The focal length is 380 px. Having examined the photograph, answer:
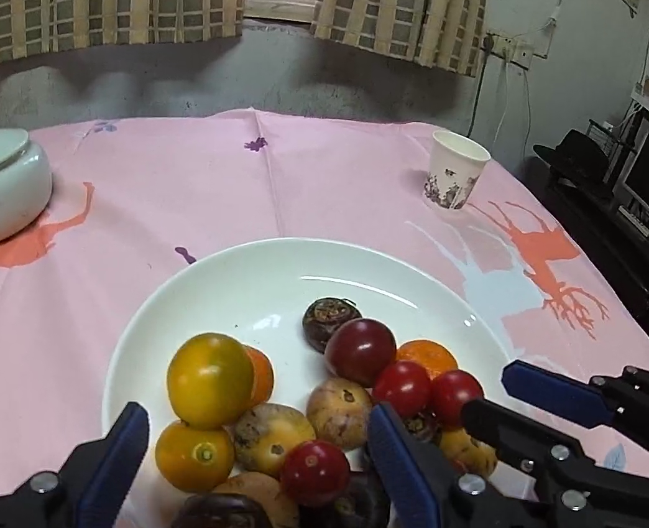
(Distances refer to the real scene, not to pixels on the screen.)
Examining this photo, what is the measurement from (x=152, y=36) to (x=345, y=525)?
865 millimetres

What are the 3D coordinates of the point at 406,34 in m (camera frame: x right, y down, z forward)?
(0.213, -0.539, 0.771)

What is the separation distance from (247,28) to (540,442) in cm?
99.1

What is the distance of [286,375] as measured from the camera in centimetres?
22.9

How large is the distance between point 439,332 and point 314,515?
0.552ft

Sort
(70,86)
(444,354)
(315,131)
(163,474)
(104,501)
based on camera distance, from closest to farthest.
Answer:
(104,501), (163,474), (444,354), (315,131), (70,86)

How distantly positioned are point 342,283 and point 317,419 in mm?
127

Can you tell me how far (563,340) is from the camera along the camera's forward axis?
1.024 ft

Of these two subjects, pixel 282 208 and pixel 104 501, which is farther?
pixel 282 208

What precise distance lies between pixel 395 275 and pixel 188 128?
0.363 metres

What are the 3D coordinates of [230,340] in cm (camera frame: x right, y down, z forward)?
(-4.1, 3.3, 16.0)

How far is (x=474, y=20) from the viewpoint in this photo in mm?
796

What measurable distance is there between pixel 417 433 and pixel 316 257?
0.507ft

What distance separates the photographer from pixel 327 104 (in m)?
1.010

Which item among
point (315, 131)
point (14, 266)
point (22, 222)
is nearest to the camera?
point (14, 266)

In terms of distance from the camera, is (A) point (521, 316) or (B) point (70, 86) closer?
(A) point (521, 316)

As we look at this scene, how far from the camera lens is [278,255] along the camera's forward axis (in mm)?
279

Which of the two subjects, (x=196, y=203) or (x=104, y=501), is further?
(x=196, y=203)

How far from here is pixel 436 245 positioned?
15.05 inches

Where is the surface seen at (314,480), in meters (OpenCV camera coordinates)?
(-0.001, 0.088, 0.138)

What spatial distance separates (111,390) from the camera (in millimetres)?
164

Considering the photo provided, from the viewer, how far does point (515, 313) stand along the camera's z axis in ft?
1.080

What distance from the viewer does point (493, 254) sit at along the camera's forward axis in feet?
1.287
